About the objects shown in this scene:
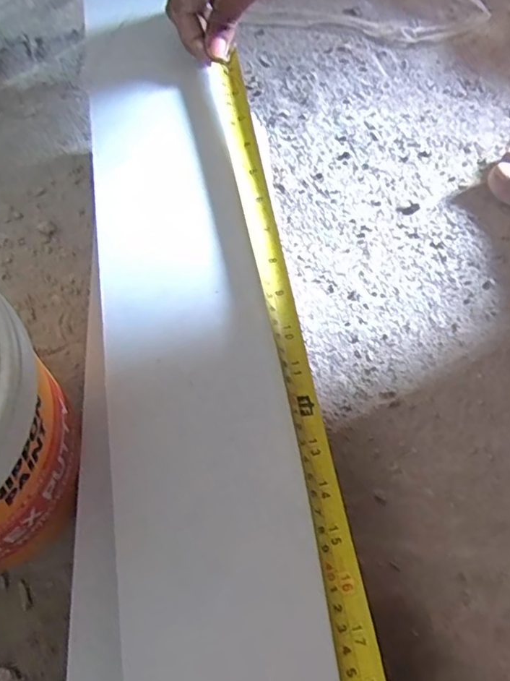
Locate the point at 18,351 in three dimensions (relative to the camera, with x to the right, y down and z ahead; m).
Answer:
(-0.106, 0.005, 0.235)

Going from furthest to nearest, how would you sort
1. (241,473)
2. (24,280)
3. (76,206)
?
1. (76,206)
2. (24,280)
3. (241,473)

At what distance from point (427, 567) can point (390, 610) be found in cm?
3.8

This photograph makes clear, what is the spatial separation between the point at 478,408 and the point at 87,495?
0.286m

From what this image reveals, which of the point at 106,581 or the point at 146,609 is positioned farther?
the point at 106,581

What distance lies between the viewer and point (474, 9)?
607 millimetres

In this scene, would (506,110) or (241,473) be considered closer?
(241,473)

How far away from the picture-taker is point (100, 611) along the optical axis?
30.5cm

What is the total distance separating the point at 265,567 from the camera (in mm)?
286

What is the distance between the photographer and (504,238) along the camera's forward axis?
1.567ft

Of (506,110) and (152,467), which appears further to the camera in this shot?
(506,110)

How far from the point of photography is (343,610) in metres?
0.278

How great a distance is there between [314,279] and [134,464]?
224 millimetres

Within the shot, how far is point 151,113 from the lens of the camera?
433mm

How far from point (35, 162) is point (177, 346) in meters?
0.272

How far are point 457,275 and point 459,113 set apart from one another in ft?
0.601

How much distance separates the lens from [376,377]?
41.7cm

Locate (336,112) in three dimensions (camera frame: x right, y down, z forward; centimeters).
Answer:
(7.6, -21.5, 53.9)

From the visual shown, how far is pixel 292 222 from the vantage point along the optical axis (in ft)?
1.568

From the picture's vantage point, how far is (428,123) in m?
0.536

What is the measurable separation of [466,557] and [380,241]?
255mm

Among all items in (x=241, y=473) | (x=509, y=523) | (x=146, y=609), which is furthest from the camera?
(x=509, y=523)

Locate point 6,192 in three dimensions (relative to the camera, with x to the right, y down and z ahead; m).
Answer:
(-0.222, -0.132, 0.480)
